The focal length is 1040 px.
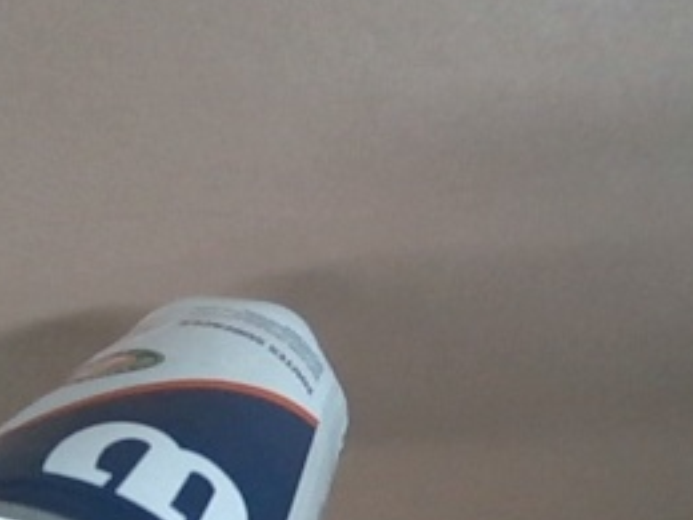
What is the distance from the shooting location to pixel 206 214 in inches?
15.45

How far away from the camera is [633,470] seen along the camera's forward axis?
45.2 centimetres

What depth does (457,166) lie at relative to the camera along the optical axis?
415mm

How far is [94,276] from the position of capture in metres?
0.38

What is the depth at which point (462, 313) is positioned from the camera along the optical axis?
0.42m

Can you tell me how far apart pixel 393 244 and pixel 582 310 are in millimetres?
88

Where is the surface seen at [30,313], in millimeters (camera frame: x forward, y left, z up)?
(379, 117, -20)

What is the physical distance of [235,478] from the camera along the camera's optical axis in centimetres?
17.5

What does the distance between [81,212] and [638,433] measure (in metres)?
0.25

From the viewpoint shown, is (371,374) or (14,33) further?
(371,374)

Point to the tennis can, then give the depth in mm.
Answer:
(155, 513), 151 mm

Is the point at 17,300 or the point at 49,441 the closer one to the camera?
the point at 49,441

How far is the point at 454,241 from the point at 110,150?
0.14 metres

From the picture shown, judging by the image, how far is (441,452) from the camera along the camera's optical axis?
42.8 centimetres

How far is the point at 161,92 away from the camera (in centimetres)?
38.3

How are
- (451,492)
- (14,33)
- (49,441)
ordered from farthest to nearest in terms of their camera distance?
(451,492) → (14,33) → (49,441)

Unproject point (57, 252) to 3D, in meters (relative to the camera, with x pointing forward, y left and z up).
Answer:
(0.380, 0.107, 0.002)

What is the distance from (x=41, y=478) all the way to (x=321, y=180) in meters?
0.26
